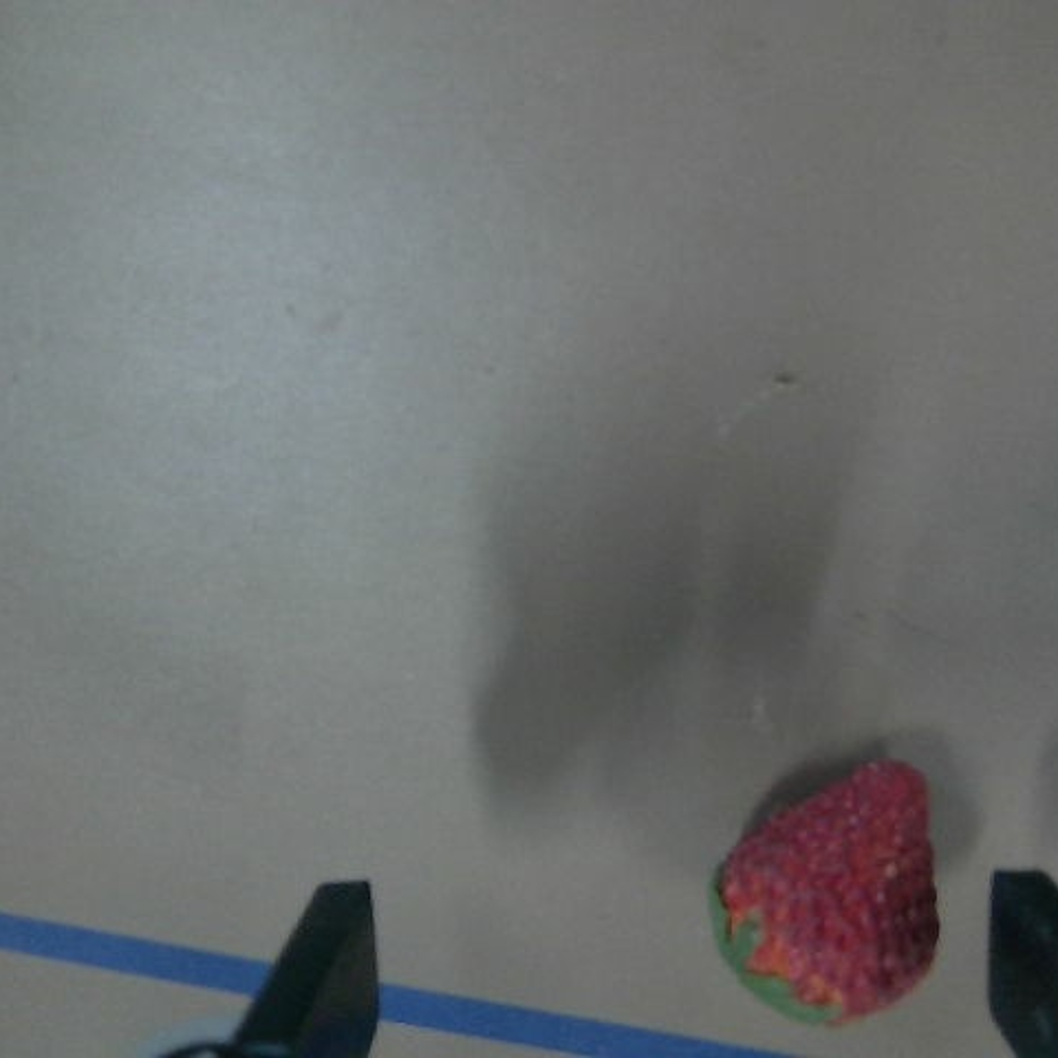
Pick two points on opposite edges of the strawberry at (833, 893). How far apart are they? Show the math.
Actual size ≈ 3.1 cm
Opposite edges: (715, 905), (934, 884)
Size in pixels = √((934 - 715)² + (905 - 884)²) = 220 px
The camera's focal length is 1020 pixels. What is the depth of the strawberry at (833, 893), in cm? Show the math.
Depth = focal length × actual size / size in pixels = 1020 × 3.1 / 220 = 14.4 cm
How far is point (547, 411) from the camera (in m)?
0.134
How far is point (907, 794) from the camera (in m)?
0.149
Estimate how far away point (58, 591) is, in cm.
15.1
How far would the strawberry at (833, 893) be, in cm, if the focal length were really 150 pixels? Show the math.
Depth = focal length × actual size / size in pixels = 150 × 3.1 / 220 = 2.1 cm
